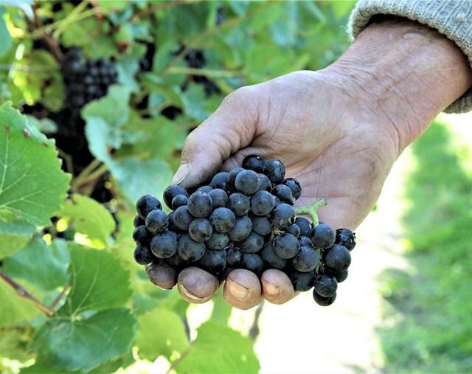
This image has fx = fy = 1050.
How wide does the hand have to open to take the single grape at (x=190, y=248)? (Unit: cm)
I'd put it at 1.5 cm.

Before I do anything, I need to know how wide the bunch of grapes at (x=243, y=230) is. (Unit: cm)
Maybe 7.0 cm.

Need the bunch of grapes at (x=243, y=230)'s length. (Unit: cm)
12.0 cm or so.

